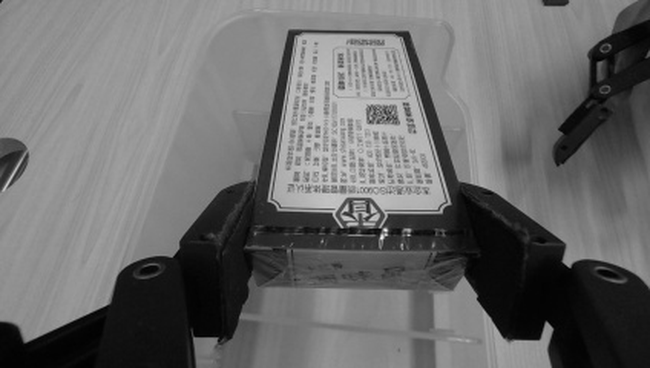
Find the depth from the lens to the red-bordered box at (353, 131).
Approximately 9.8 centimetres.
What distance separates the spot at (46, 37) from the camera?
Approximately 29.7 centimetres.
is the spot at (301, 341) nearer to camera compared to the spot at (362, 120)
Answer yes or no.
No.
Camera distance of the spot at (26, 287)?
Approximately 20.5 centimetres.
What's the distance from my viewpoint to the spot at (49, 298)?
Approximately 20.2 centimetres.
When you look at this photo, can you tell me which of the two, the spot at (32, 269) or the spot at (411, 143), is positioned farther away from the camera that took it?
The spot at (32, 269).
